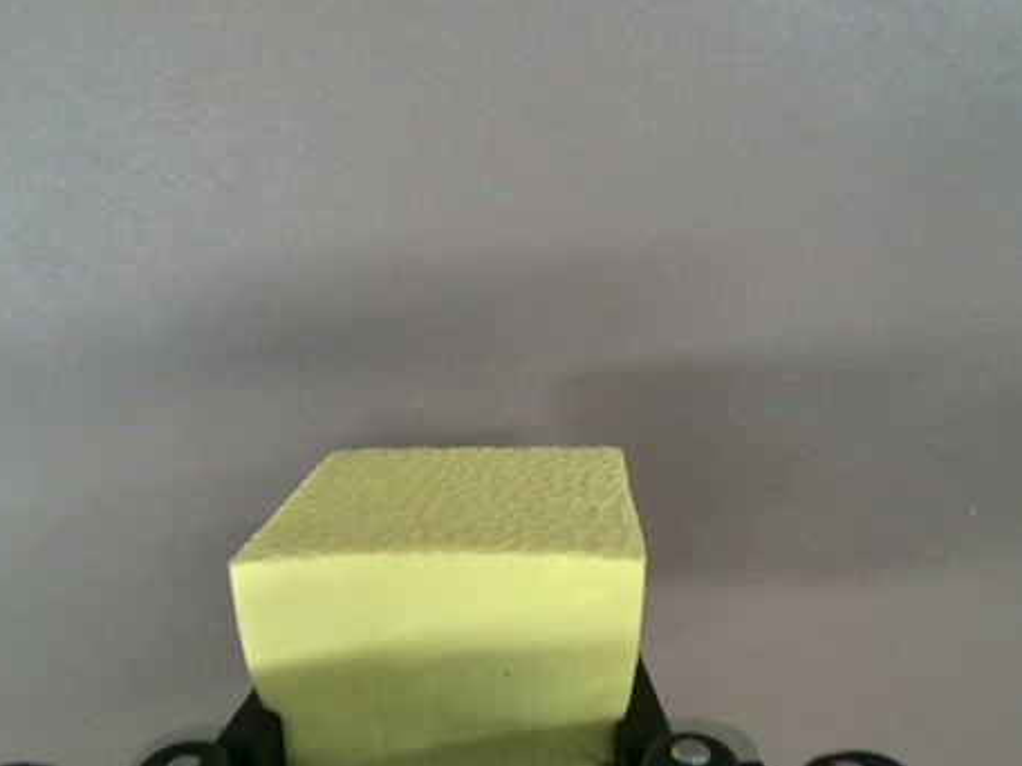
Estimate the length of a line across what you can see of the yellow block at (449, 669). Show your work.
Physical size ≈ 5.3 cm
Edges: (249, 669), (633, 669)
Apparent size = 633 - 249 = 384 px
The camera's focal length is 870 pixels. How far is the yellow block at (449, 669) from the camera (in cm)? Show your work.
Depth = focal length · physical size / apparent size = 870 · 5.3 / 384 = 12.0 cm
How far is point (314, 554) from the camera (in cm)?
11.6
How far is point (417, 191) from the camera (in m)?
0.231
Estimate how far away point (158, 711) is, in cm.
28.5
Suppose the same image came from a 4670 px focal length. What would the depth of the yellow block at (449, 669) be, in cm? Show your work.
Depth = focal length · physical size / apparent size = 4670 · 5.3 / 384 = 64.5 cm
